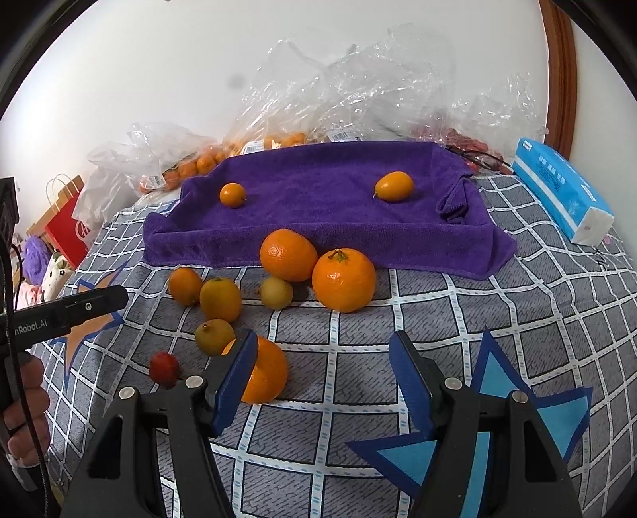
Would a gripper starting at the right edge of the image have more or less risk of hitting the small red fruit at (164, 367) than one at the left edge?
less
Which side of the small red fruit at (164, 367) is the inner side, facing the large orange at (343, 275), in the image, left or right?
right
